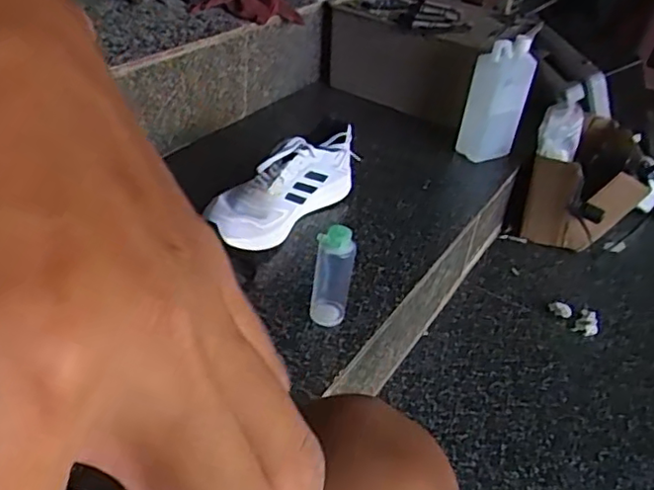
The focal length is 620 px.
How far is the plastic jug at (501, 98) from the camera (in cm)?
116.8
